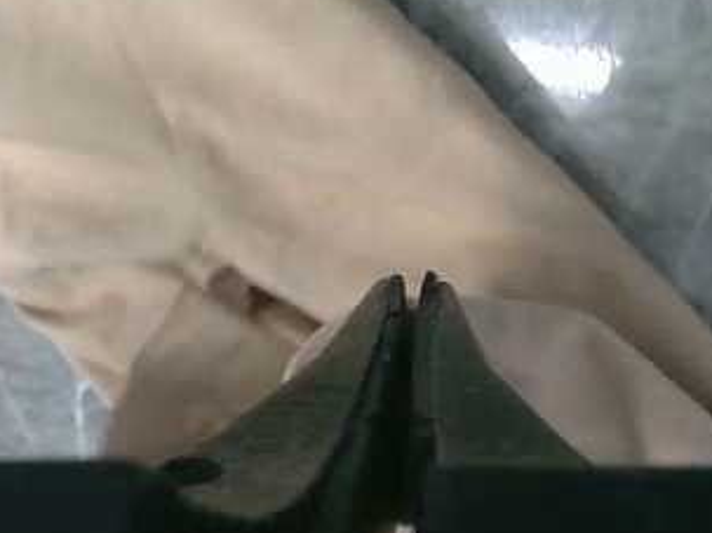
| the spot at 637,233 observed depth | 0.204 m |
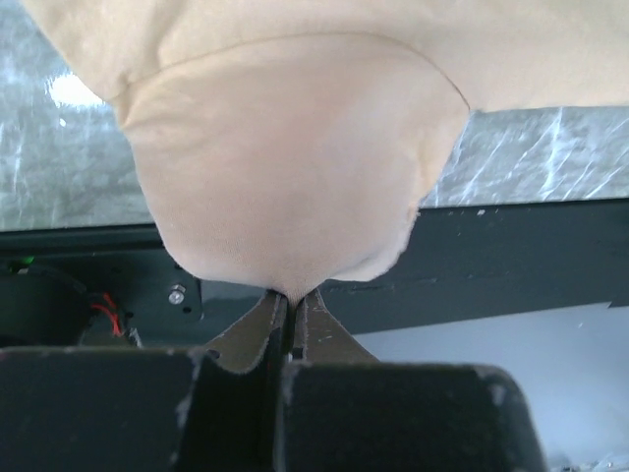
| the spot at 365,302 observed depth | 0.317 m |
